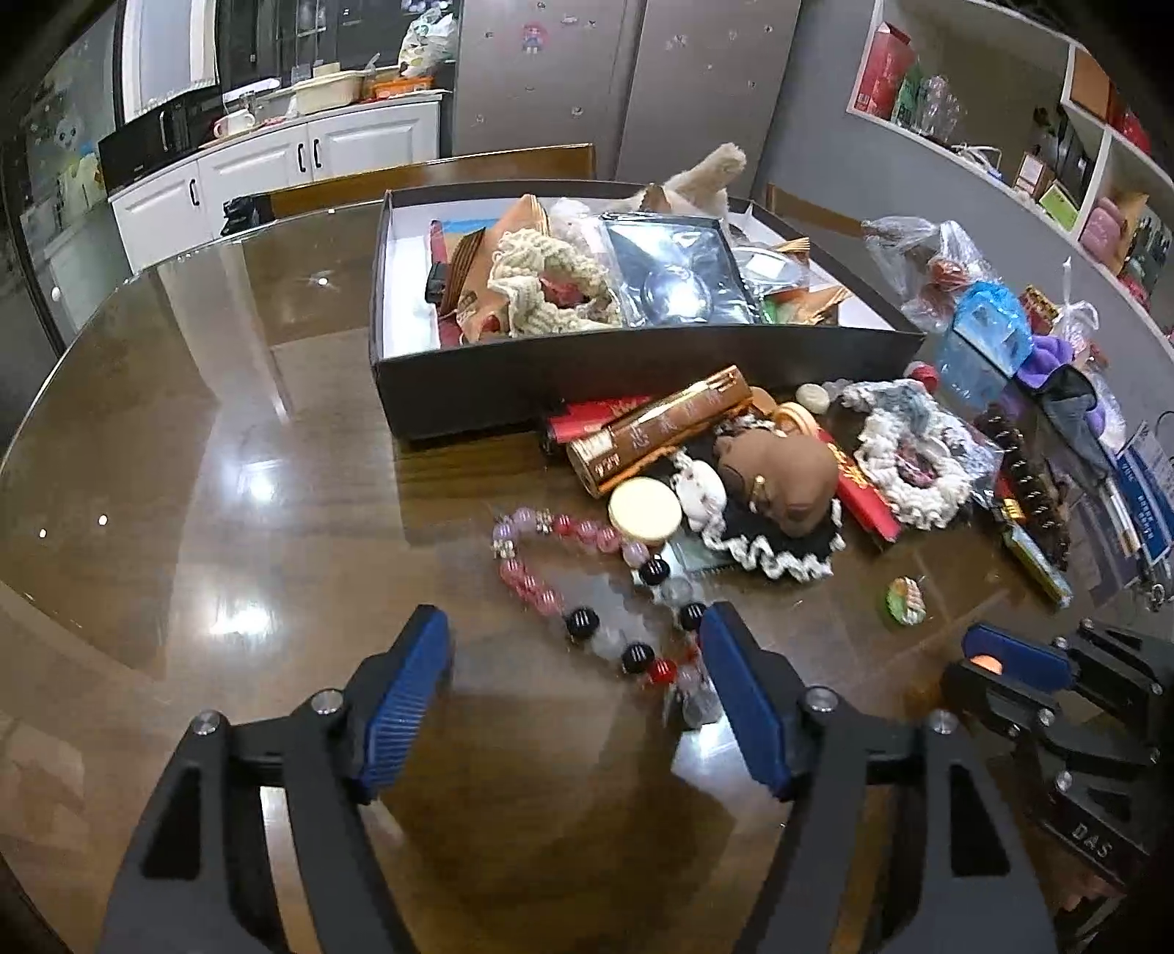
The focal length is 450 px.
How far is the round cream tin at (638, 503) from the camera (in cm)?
15.2
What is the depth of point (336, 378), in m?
0.190
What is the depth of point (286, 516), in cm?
14.4
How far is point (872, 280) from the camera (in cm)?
39.2
